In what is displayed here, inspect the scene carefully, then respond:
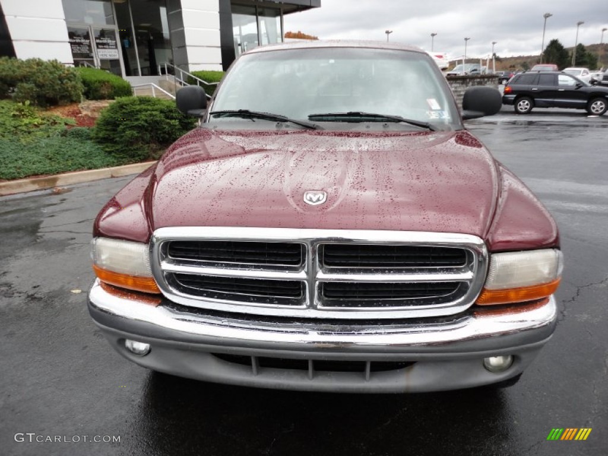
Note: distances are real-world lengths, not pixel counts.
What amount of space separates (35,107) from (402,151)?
1060cm

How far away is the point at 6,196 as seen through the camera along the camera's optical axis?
284 inches

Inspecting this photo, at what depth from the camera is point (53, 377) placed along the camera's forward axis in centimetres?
260

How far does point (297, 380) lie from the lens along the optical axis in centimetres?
185

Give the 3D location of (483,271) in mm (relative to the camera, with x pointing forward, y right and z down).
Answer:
(1751, 706, 170)

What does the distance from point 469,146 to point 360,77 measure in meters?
1.09

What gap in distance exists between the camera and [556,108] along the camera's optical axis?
21.2 metres

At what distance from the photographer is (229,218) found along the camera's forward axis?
179 cm

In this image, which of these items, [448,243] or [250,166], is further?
[250,166]

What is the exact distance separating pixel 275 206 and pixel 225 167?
54 cm

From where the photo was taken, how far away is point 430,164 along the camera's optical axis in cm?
219

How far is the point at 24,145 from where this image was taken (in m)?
8.64

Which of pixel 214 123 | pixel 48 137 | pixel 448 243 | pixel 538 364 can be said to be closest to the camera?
pixel 448 243

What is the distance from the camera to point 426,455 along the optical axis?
2039 mm

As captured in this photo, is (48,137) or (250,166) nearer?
(250,166)

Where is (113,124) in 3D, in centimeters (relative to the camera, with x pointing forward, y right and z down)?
(916, -394, -214)

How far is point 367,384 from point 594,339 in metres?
1.93

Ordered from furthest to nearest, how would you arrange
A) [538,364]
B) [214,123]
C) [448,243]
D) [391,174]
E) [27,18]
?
1. [27,18]
2. [214,123]
3. [538,364]
4. [391,174]
5. [448,243]

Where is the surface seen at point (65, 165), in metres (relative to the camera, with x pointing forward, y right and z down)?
(8.27, -4.45, -1.16)

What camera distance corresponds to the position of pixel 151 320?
186 centimetres

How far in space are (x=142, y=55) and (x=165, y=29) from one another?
58.3 inches

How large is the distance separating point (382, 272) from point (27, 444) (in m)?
1.88

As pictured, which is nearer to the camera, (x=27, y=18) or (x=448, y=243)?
(x=448, y=243)
